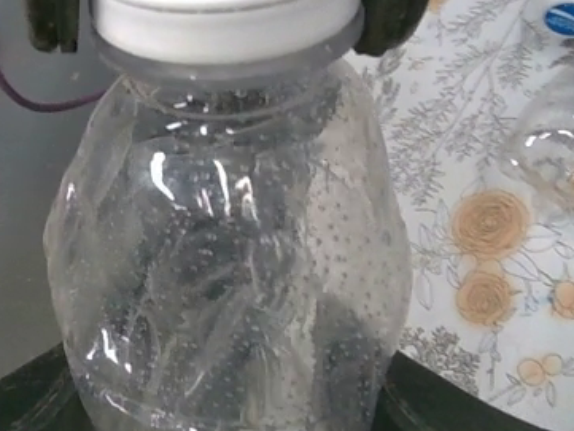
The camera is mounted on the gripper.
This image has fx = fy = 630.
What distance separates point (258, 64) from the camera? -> 68 millimeters
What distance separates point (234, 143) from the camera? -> 74 millimeters
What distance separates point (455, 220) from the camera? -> 350 millimeters
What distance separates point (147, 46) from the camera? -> 67 millimeters
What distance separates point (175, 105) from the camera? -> 72 millimeters
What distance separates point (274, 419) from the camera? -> 81 millimeters
